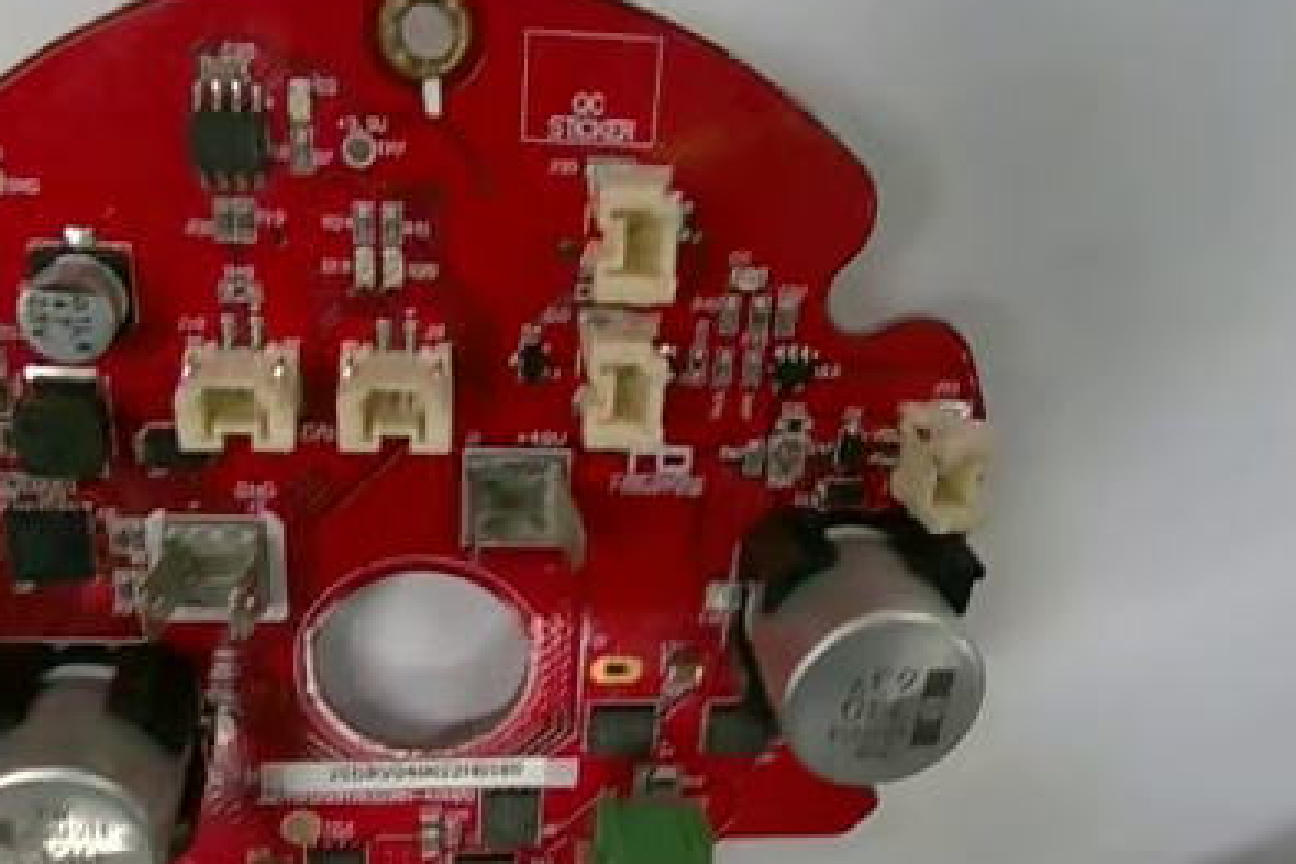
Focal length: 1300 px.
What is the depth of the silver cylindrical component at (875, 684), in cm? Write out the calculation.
Physical size ~ 1.7 cm
Edges: (792, 589), (939, 758)
Size in pixels = sqrt((939 - 792)**2 + (758 - 589)**2) = 224 px
Distance = focal length * physical size / size in pixels = 1300 * 1.7 / 224 = 9.9 cm
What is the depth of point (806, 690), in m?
0.096
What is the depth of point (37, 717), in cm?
9.8
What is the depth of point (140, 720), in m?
0.101
